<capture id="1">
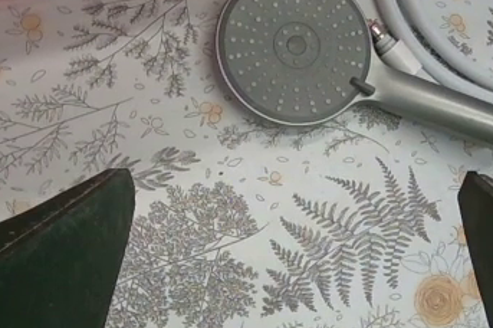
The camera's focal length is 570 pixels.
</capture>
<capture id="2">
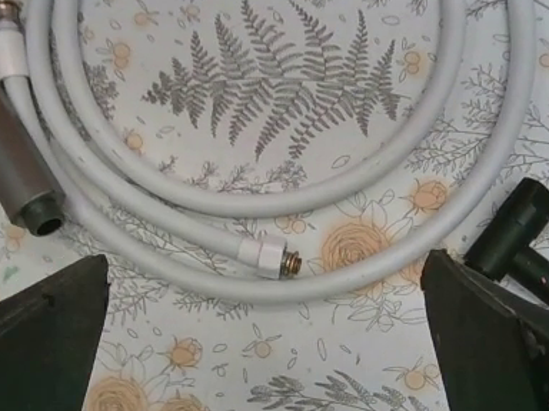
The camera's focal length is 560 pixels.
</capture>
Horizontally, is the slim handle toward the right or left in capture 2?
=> left
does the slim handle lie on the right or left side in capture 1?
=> right
